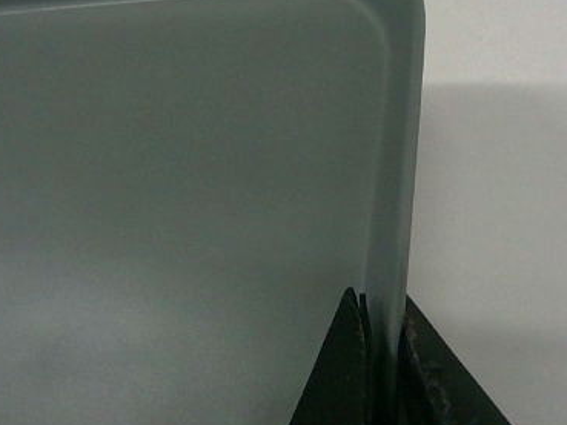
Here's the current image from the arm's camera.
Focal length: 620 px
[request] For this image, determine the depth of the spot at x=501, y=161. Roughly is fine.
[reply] ~17 centimetres
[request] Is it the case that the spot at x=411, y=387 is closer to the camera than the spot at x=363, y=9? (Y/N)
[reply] Y
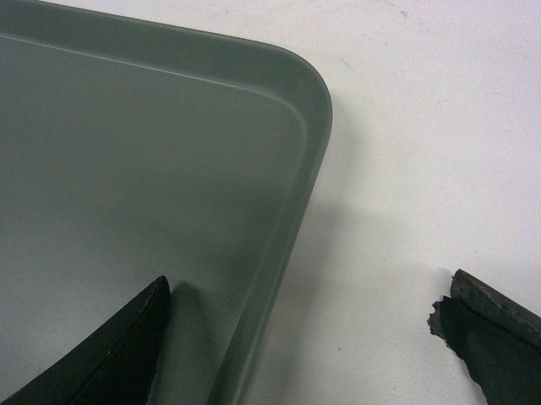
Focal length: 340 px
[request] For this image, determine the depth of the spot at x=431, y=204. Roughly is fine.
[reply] ~11 centimetres
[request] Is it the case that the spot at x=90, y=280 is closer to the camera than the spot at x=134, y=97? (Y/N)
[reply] Y
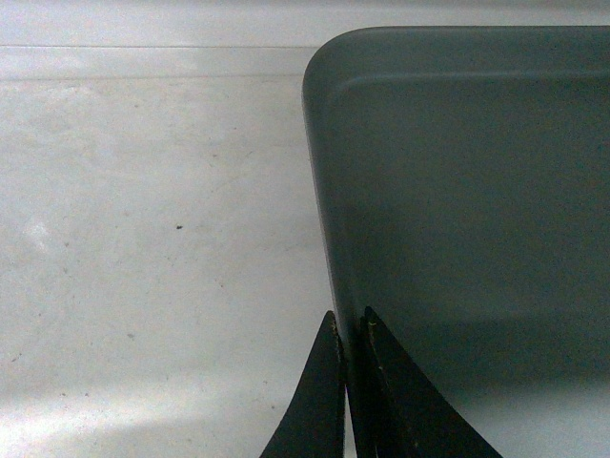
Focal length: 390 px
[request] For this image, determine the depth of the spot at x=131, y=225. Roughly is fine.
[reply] ~19 centimetres
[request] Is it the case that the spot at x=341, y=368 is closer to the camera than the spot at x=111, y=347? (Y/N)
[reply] Y
